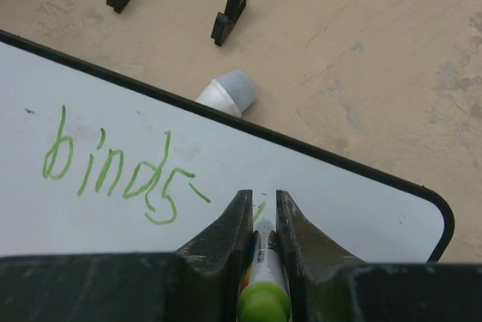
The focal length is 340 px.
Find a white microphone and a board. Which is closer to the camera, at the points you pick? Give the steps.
White microphone: at (230, 94), depth ≈ 35.3 cm
Board: at (105, 162), depth ≈ 21.2 cm
Comparison: 21.2 < 35.3
Closer to the camera: board
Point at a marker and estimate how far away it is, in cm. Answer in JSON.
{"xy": [264, 301], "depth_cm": 7.6}
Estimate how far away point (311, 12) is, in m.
0.428
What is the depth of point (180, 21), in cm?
43.2
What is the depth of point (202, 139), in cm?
20.8
